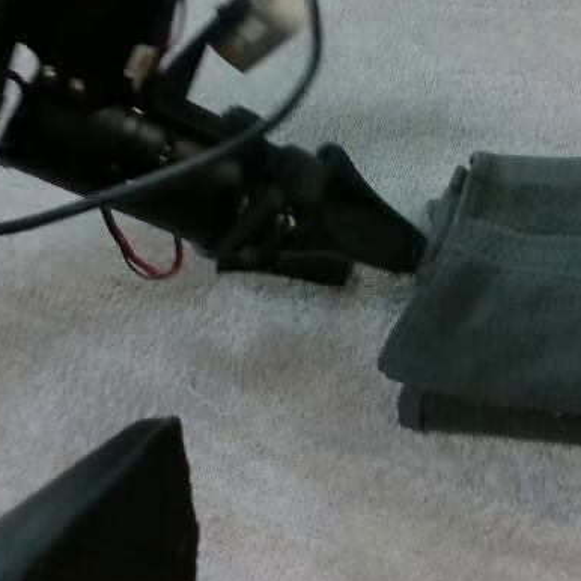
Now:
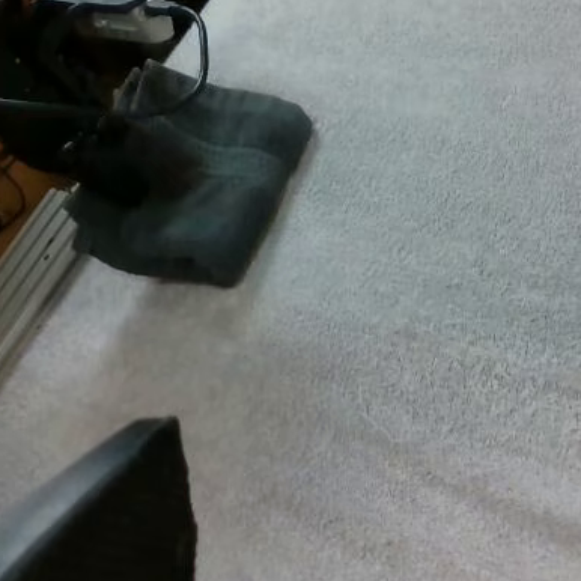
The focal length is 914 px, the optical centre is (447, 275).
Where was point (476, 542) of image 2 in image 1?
[306, 512]
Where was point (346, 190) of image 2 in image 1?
hidden
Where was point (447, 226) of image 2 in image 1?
hidden
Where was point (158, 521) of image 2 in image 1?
on the gripper
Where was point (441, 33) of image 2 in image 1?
out of view
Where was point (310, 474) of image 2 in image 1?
hidden
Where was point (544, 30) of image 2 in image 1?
out of view
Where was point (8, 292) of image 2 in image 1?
out of view
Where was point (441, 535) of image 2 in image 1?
[271, 507]
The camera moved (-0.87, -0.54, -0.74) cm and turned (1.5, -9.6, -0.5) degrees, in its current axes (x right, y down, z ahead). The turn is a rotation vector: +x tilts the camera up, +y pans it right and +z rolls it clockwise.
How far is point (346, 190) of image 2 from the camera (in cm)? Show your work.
In image 1: hidden, so can't triangulate
Depth ≈ 65.1 cm
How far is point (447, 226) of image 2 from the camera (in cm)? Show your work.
In image 1: hidden, so can't triangulate
Depth ≈ 59.0 cm
